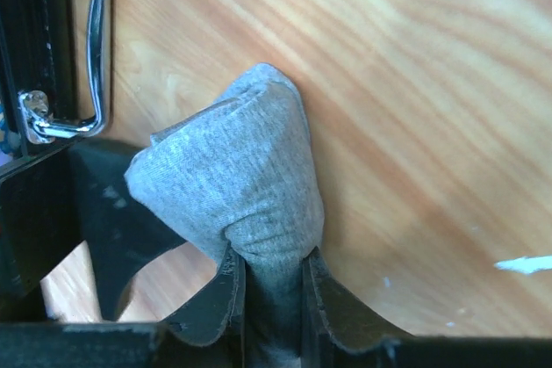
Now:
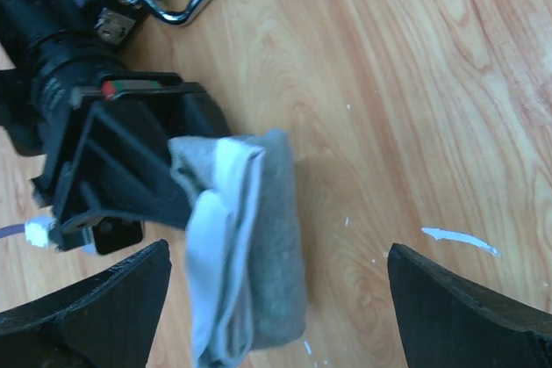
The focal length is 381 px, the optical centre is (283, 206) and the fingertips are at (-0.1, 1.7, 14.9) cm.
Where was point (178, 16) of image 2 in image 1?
[93, 122]
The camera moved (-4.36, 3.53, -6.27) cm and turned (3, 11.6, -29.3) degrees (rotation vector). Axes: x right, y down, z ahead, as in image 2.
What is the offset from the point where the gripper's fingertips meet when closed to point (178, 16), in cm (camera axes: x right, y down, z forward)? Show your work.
In image 1: (93, 122)
Lens distortion: small
Without the rotation = (93, 122) rotated by (-3, -11.6, 29.3) degrees = (64, 23)
Disparity in x = 64 - 178 = -114 px
Pixels from centre = 64 - 283 = -219 px
Depth = (focal length * move right - pixels from centre * move ahead) / disparity = (381 * (-4.36) - (-219) * (-6.27)) / (-114) = (-1661.16 - 1373.13) / (-114) = -3034.29 / (-114) = 26.6 cm
Right of the camera ≈ -7.4 cm
Down from the camera ≈ -13.4 cm
Offset = (right, down, depth) - fingertips = (-7.4, -13.4, 26.6) - (-0.1, 1.7, 14.9) = (-7.3, -15.1, 11.7) cm
Would the fingertips close on that exact spot? no
